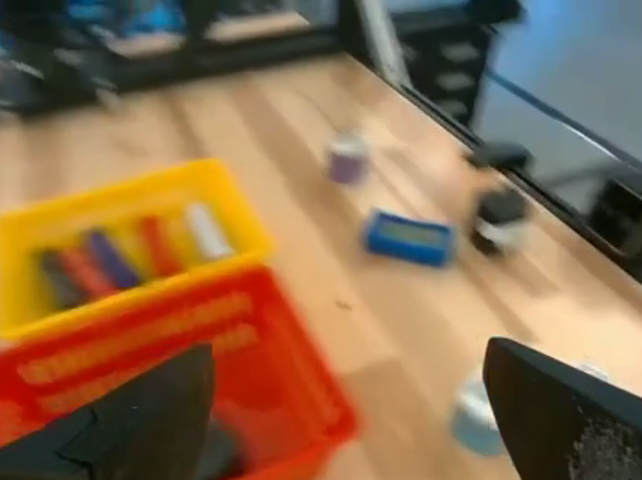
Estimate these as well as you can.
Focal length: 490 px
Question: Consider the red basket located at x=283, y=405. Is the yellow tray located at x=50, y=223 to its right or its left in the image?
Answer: left

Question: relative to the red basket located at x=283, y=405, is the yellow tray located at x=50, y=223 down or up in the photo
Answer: up

